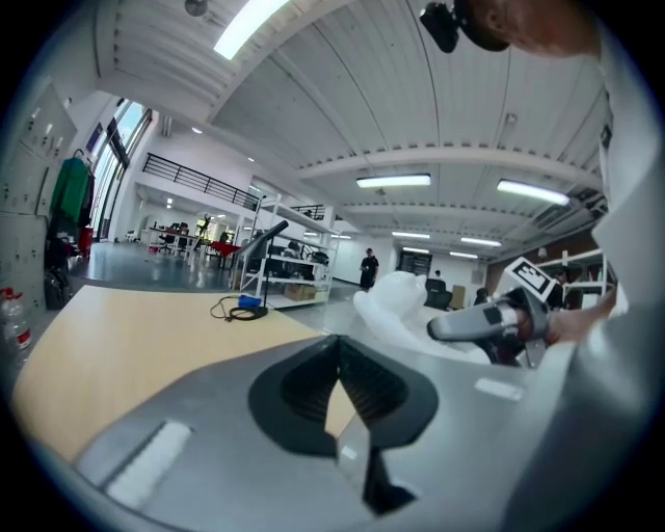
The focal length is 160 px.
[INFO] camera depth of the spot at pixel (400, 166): 2.19 m.
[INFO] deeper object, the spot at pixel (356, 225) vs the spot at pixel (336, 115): The spot at pixel (356, 225).
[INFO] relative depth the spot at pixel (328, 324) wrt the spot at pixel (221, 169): -2.52 m.
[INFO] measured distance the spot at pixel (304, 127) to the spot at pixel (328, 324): 3.03 m.
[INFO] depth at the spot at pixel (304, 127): 1.72 m.
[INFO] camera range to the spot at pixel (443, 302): 1.76 m.
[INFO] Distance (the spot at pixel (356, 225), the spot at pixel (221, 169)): 5.97 m.
